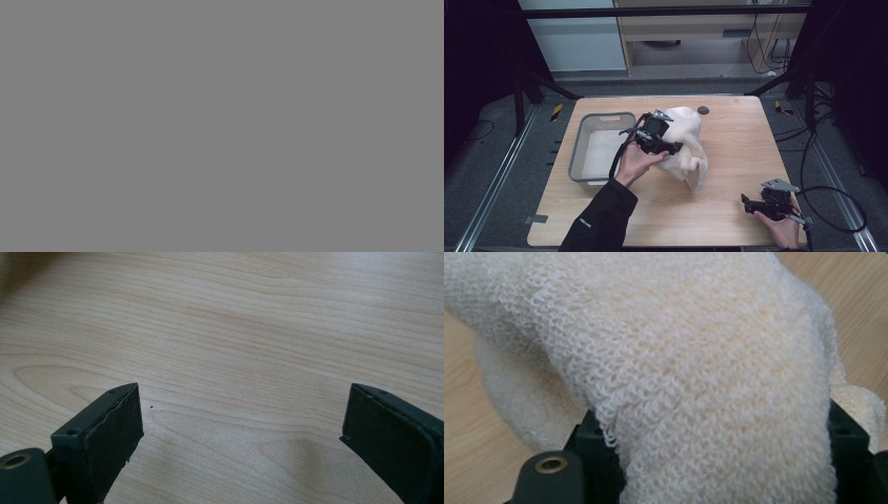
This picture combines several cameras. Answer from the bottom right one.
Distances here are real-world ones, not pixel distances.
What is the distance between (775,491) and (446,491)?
279 millimetres

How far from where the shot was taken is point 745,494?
0.061 m

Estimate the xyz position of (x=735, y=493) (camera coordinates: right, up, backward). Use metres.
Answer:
(0.012, -0.019, -0.061)

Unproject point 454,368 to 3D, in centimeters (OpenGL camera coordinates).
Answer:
(-17.8, 0.9, -30.9)

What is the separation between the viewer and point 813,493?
0.062 meters

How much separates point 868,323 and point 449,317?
1.317 feet

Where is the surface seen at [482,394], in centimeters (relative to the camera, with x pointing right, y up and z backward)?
(-15.1, -1.4, -30.0)

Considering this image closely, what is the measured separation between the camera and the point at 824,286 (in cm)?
38.6

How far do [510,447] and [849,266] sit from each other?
38.6 centimetres

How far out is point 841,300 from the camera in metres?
0.380

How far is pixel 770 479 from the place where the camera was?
6.1cm

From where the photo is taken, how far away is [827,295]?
1.250ft

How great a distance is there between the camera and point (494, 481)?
271mm

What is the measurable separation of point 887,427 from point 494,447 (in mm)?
330

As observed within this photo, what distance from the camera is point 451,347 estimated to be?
317mm

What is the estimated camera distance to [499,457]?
27.9 centimetres
